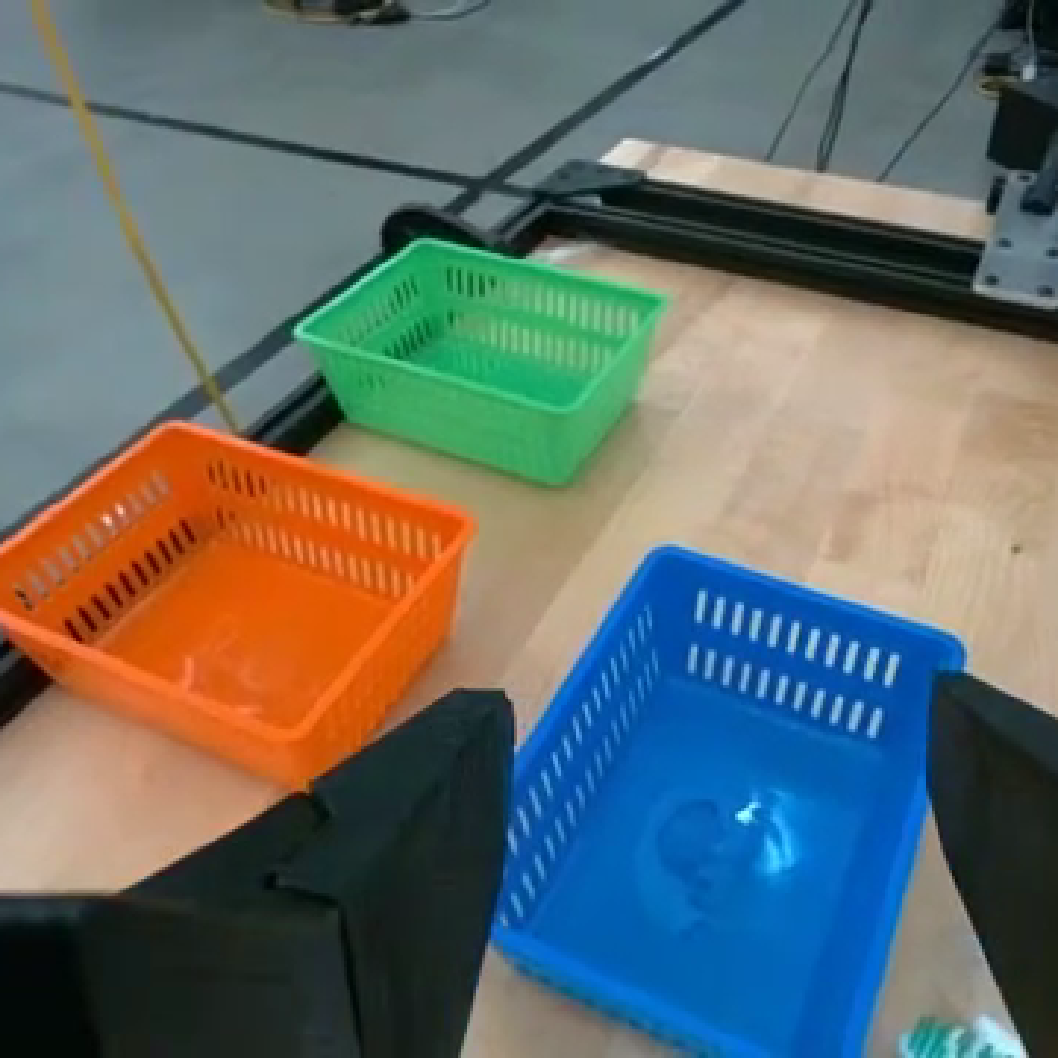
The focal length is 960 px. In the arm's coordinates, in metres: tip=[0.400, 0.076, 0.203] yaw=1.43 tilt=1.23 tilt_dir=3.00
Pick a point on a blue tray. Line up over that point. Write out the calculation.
Blue tray: pixel (706, 794)
Where the gripper would land: below the picture
Error right in the picture ≈ 0.021 m
Error up in the picture ≈ 0.125 m
Picture right, in the arm's axes = (cos(yaw), sin(yaw)) = (cos(1.43), sin(1.43)) = (0.140, 0.990)
Picture up, in the arm's axes = (-sin(yaw), cos(yaw)) = (-0.990, 0.140)
Move = error right × picture right + error up × picture up = 0.021 × (0.140, 0.990) + 0.125 × (-0.990, 0.140) = (-0.121, 0.038) m
Target = tip + move = (0.400, 0.076) + (-0.121, 0.038) = (0.279, 0.114) m
Distance to move = √((-0.121)² + 0.038²) = 0.127 m
Already lined up (within 0.02 m)? 0.127 ≥ 0.02, so no
